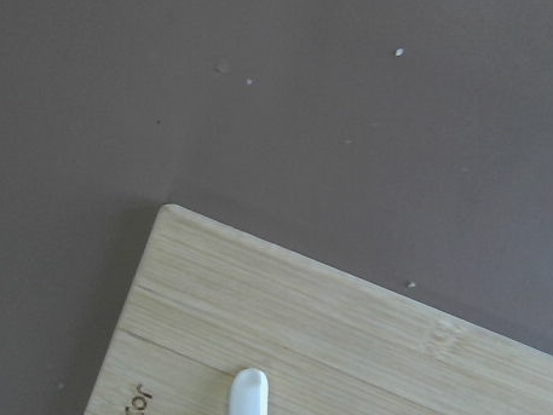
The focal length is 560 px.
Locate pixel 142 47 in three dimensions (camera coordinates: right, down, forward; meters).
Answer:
(-0.066, -0.078, 0.278)

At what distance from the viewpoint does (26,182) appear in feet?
0.94

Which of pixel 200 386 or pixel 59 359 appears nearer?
pixel 200 386

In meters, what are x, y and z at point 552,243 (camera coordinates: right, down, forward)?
(0.129, 0.017, 0.260)

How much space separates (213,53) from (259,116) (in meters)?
0.04

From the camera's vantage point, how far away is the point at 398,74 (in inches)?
10.46

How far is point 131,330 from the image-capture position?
0.867 ft

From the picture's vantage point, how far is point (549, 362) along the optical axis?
9.69 inches

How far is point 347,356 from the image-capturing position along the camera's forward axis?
0.833 ft

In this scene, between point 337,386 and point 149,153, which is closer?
point 337,386

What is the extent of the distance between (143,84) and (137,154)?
3.5 centimetres

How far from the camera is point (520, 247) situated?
261 mm

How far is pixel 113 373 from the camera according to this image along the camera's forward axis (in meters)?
0.27

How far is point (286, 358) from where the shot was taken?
0.26 metres

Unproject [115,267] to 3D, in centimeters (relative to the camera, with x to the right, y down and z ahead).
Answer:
(-8.1, 3.1, 28.2)

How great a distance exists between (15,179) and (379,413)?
8.39 inches

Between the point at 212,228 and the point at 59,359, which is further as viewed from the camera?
the point at 59,359

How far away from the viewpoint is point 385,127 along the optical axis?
0.27 metres

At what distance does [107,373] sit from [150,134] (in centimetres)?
11.8

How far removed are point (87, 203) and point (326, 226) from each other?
12.0 cm

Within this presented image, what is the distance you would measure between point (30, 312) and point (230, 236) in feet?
0.38
